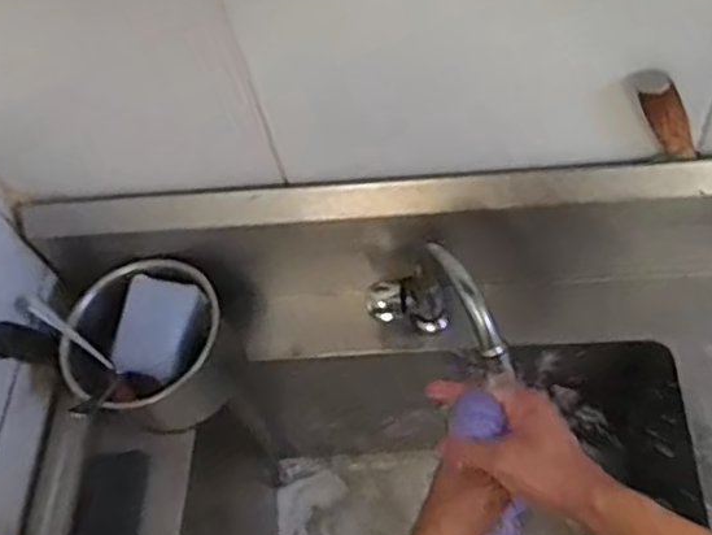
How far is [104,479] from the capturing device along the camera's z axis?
0.828m

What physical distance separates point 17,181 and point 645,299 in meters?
0.650

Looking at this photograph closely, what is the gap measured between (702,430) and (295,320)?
0.448 m

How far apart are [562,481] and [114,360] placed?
1.565ft

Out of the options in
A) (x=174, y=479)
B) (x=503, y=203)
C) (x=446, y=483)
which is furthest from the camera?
(x=174, y=479)

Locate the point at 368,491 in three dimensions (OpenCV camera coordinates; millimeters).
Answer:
(22, 312, 1117)

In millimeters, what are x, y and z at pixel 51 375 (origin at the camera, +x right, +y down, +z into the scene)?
(-308, 109, 842)

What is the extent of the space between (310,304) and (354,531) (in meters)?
0.374

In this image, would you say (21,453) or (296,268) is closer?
(21,453)

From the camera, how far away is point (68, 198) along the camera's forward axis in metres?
0.806

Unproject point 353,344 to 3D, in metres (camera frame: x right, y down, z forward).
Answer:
(0.000, 0.086, 0.894)

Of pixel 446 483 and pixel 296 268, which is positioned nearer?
pixel 446 483

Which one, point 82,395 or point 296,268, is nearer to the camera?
point 82,395

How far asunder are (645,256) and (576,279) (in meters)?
0.078

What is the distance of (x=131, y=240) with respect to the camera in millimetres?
869

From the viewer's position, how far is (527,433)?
0.601m

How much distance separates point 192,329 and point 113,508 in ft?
0.627

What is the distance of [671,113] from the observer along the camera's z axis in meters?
0.645

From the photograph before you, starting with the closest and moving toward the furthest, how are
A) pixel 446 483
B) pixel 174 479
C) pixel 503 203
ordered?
pixel 446 483 → pixel 503 203 → pixel 174 479

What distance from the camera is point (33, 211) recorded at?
812 millimetres

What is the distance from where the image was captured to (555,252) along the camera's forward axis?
84.7 centimetres

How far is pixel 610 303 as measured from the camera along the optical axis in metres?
0.833

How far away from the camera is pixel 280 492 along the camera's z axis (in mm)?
1158
